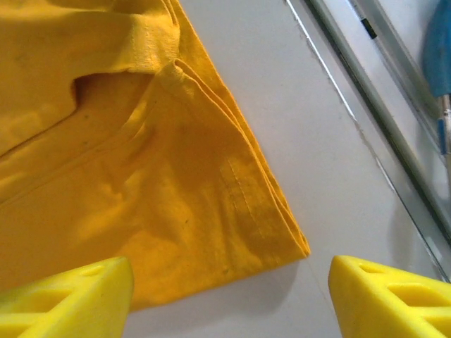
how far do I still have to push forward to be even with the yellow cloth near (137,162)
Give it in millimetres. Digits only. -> 74
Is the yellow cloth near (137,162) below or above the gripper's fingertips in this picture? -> above
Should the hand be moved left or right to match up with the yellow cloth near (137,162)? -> left
